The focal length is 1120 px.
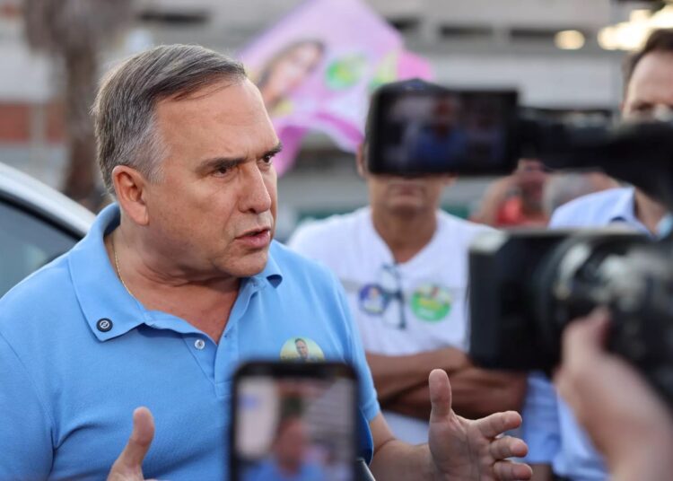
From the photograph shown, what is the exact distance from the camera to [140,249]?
2586 mm

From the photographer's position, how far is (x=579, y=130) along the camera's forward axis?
1440mm

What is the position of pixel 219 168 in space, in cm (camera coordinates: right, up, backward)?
(-26, 16, -250)

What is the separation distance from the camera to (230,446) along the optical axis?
1.21m

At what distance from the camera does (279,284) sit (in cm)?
269

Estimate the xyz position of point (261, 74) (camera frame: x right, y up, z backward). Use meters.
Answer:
(-0.47, 1.04, -7.06)

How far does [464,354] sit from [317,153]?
21.9 m

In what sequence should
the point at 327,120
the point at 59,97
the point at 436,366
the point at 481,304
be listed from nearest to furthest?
the point at 481,304 → the point at 436,366 → the point at 327,120 → the point at 59,97

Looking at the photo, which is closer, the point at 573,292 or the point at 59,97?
the point at 573,292

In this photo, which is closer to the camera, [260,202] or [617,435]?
[617,435]

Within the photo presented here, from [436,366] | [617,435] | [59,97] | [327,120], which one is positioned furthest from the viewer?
[59,97]

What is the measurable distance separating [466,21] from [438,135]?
27630mm

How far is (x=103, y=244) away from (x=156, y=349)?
33cm

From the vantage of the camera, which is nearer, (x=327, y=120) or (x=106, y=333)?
(x=106, y=333)

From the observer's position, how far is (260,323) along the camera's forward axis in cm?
257

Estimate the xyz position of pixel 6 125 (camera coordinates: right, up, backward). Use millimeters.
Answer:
(-7209, 2521, -24547)

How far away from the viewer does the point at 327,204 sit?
989 inches

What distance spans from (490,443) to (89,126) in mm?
12879

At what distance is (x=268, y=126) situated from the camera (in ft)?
8.35

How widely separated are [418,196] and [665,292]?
273 cm

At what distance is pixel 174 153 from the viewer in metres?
2.51

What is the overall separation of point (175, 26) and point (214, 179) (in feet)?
81.4

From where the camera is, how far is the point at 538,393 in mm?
3732
